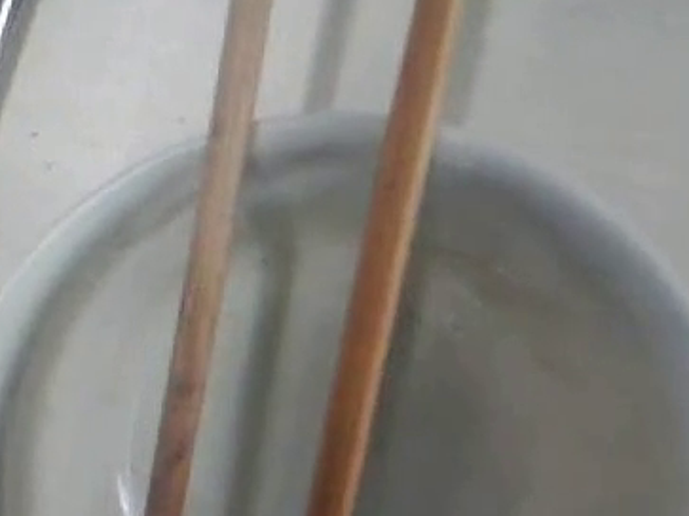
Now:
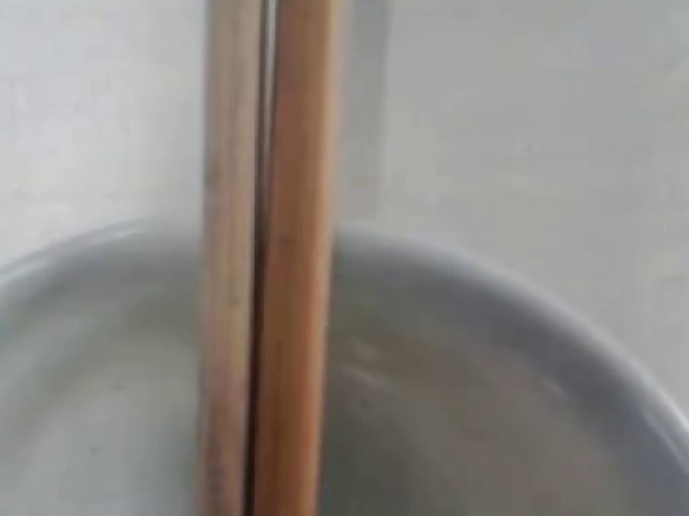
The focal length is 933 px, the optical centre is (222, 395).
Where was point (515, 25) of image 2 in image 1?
[651, 34]
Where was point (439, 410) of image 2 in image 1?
[516, 338]
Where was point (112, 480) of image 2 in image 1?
[235, 340]
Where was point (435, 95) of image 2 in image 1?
[572, 79]
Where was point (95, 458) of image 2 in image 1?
[226, 318]
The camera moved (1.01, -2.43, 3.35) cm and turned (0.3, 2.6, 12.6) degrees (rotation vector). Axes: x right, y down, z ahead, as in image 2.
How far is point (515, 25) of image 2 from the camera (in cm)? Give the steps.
Same point in image 1: (651, 34)
Lens distortion: small
Corrected for the turn = (651, 34) rotated by (-0.3, -2.6, -12.6) degrees = (514, -33)
Shift in y = -33 - 25 = -58 px
Pixels from centre = -33 - 395 = -428 px
Depth = (focal length · move down - pixels from centre · move ahead) / shift = (933 · (-2.43) - (-428) · 3.35) / (-58) = (-2267.19 - (-1433.8)) / (-58) = -833.39 / (-58) = 14.4 cm
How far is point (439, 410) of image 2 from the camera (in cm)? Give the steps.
Same point in image 1: (516, 338)
Lens distortion: small
Corrected for the turn = (516, 338) rotated by (-0.3, -2.6, -12.6) degrees = (452, 286)
Shift in y = 286 - 410 = -124 px
Pixels from centre = 286 - 395 = -109 px
Depth = (focal length · move down - pixels from centre · move ahead) / shift = (933 · (-2.43) - (-109) · 3.35) / (-124) = (-2267.19 - (-365.15)) / (-124) = -1902.04 / (-124) = 15.3 cm
